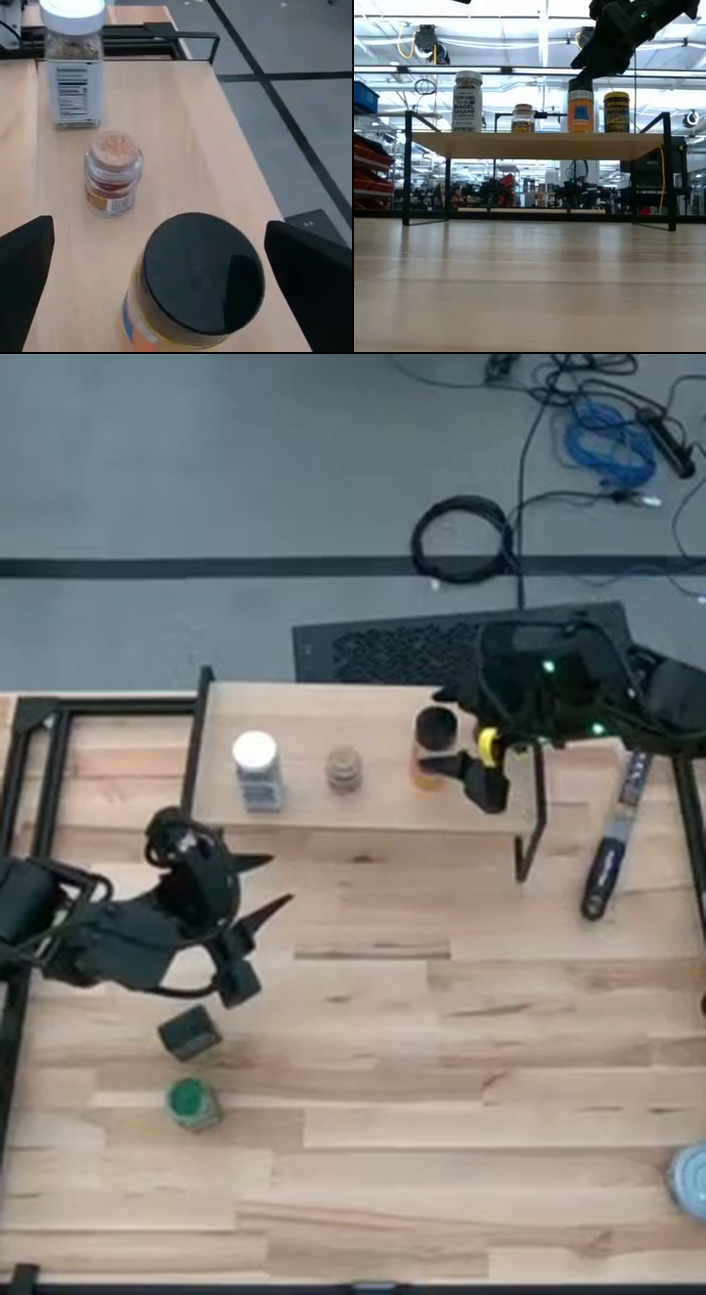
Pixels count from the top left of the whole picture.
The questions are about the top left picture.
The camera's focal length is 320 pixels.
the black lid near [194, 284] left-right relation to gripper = Right.
